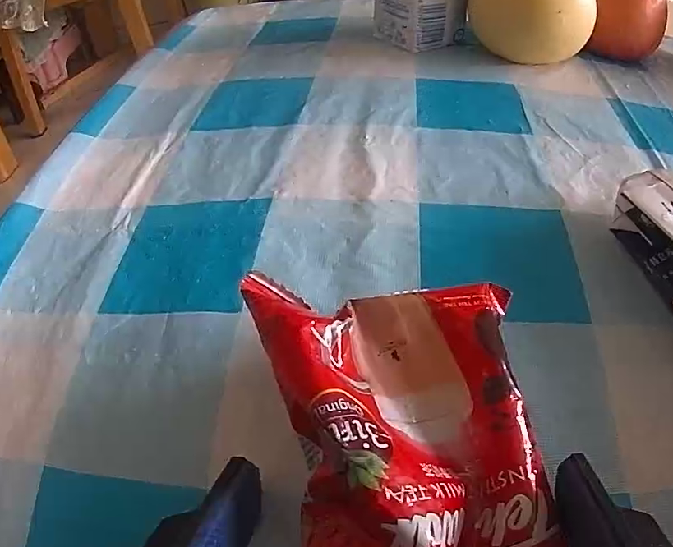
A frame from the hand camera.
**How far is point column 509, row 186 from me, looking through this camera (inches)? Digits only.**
7.7

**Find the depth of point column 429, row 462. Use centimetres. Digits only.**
10.2

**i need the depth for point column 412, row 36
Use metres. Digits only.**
0.290

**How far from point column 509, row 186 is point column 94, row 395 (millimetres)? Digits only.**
172

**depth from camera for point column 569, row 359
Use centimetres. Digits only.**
13.9

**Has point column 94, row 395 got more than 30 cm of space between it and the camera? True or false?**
false

